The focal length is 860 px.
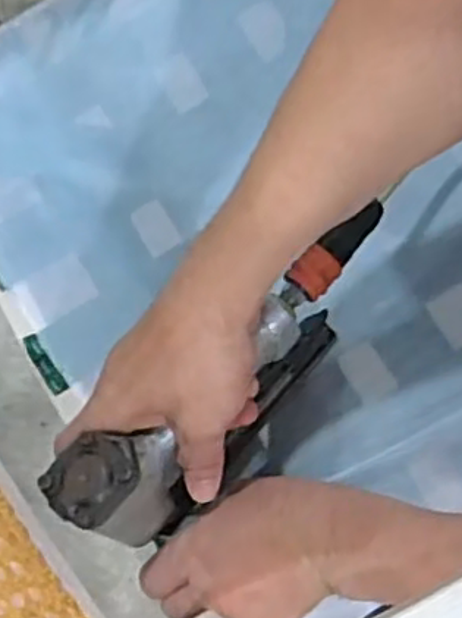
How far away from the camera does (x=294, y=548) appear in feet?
1.632

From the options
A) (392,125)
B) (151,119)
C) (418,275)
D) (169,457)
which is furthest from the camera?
(151,119)

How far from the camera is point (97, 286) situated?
25.02 inches

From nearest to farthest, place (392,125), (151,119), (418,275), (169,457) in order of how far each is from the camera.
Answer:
(392,125)
(169,457)
(418,275)
(151,119)

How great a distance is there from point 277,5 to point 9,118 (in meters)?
0.218

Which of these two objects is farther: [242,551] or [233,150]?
[233,150]

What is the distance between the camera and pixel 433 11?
0.364 m

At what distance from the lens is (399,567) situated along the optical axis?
0.455 metres

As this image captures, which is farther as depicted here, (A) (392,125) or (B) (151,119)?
(B) (151,119)

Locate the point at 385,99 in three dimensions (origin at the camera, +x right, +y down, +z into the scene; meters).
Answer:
(0.069, -0.093, 0.385)

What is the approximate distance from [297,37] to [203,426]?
33.3cm

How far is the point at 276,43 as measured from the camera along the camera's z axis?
654mm

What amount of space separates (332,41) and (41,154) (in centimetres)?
33.4

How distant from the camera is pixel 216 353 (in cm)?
44.8

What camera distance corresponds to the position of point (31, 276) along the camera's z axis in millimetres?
648

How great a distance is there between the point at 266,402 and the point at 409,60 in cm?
27.1

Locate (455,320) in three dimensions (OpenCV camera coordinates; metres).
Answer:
(0.155, 0.008, 0.587)

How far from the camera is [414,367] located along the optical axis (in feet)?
1.931

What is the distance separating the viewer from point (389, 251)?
609 mm

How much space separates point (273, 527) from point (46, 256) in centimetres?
27.4

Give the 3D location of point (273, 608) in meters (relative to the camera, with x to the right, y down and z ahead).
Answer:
(0.026, 0.180, 0.510)

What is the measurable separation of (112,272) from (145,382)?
0.194 meters

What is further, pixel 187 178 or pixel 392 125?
pixel 187 178
